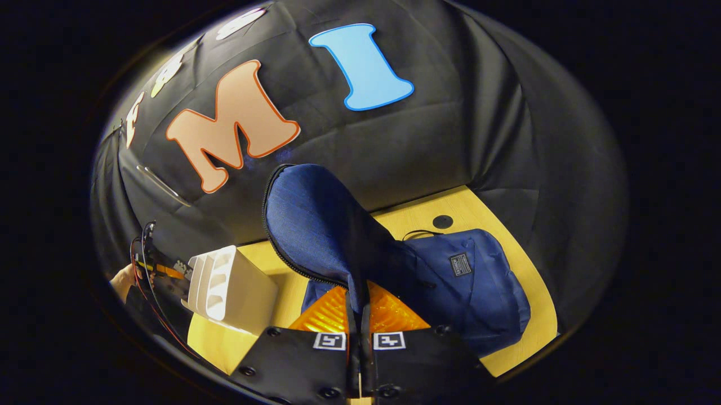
Q: Check whether pixel (408, 84) lies at a greater depth than pixel (446, 229).
A: no
Q: Pixel (446, 229) to pixel (312, 260), how far? Answer in millimetres.
A: approx. 391 millimeters
Q: Depth of pixel (332, 202) from the viewer? Answer in millimetres.
A: approx. 134 millimeters
